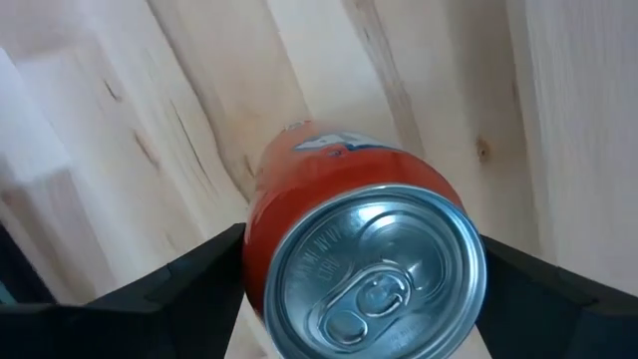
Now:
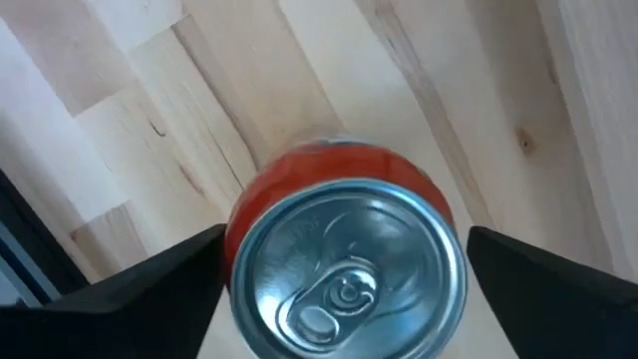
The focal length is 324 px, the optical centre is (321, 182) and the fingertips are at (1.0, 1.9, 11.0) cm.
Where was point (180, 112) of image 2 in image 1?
[142, 78]
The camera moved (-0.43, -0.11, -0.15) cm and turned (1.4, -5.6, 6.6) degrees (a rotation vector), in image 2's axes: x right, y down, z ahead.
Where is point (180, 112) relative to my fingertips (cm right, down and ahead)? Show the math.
Same point in image 1: (142, 78)
Lens distortion: small
Without the rotation = (142, 78) rotated by (-1.4, 5.6, -6.6) degrees = (173, 110)
Parallax in x = 173 - 180 = -7 px, too small to triangulate
Estimated depth: about 18.0 cm
Right of the camera = (x - centre x) * depth / focal length = (180 - 321) * 18.0 / 324 = -7.8 cm
Down from the camera = (y - centre y) * depth / focal length = (112 - 182) * 18.0 / 324 = -3.9 cm
From the fingertips = (right, down, depth) - fingertips = (-7.8, -3.9, 18.0) - (1.0, 1.9, 11.0) = (-8.8, -5.8, 7.0) cm
Between the fingers? no
